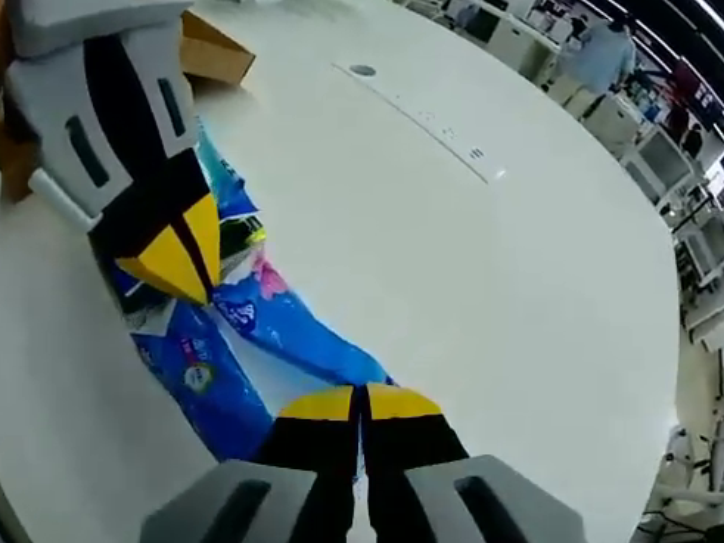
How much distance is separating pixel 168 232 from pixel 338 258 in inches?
5.42

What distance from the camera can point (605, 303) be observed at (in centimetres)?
28.9

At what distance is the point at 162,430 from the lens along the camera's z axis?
0.139 m

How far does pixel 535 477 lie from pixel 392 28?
2.710 ft

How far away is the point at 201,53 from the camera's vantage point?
21.6cm

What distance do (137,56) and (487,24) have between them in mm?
4743

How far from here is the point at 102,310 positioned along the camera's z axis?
0.514 ft

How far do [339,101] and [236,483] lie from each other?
1.227 ft

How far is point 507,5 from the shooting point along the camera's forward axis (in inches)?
120.76

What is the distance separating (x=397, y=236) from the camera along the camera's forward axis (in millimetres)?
250

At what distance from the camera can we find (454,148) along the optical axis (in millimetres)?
341

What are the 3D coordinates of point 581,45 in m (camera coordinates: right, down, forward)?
(1.702, -1.681, 1.432)

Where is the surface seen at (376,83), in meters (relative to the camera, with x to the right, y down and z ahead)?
(0.021, -0.262, 0.378)

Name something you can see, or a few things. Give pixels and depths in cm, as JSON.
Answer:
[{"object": "pack", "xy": [236, 322], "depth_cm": 13.4}, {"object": "cardboard shoe box", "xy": [214, 47], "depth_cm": 22.0}]

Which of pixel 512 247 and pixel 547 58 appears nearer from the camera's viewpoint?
pixel 512 247

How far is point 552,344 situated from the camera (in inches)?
9.42

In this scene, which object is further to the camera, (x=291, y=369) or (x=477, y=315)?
(x=477, y=315)

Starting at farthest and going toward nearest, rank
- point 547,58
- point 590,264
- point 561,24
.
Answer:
point 561,24, point 547,58, point 590,264
